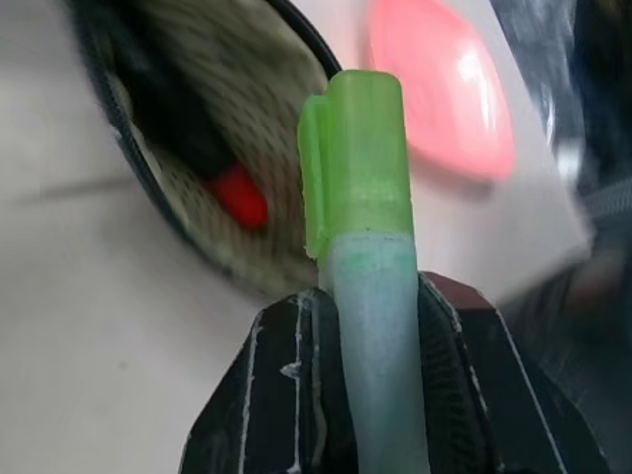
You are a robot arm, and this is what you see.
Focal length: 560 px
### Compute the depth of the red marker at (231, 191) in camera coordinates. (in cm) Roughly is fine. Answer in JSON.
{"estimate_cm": 23}

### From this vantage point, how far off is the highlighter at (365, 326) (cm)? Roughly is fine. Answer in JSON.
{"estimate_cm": 9}

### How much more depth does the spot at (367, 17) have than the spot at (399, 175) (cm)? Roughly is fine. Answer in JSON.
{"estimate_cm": 33}

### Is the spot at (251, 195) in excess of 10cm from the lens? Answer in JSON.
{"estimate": true}

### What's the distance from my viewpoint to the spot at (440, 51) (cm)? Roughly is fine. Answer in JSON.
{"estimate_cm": 44}

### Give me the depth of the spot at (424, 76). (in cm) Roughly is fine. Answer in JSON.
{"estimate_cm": 43}

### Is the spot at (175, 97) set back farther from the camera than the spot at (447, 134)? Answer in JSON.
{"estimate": false}

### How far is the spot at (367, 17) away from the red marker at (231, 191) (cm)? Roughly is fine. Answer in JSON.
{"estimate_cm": 26}

